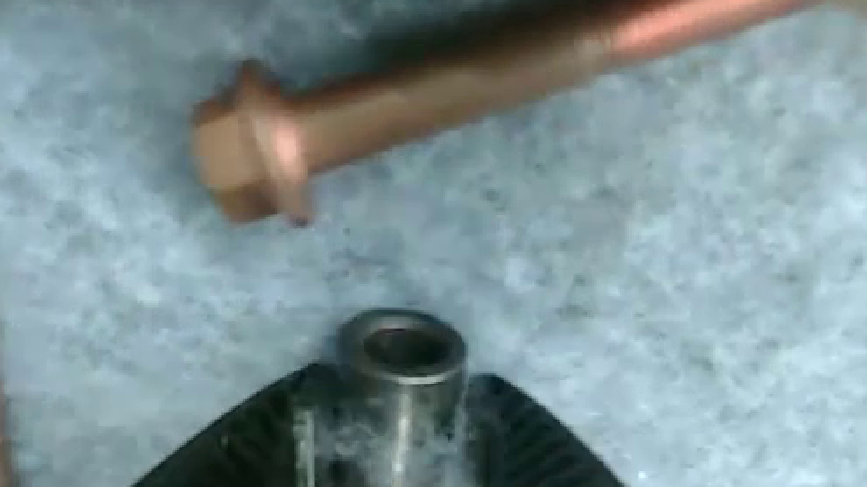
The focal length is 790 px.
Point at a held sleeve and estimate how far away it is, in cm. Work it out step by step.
Pixel: (393, 435)
Opposite edges: (295, 438), (468, 438)
Apparent span = 468 - 295 = 173 px
Actual span ~ 2.4 cm
Distance from the camera = focal length * actual span / apparent span = 790 * 2.4 / 173 = 11.0 cm
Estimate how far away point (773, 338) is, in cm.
11.3
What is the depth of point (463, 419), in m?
0.111
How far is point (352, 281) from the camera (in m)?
0.110
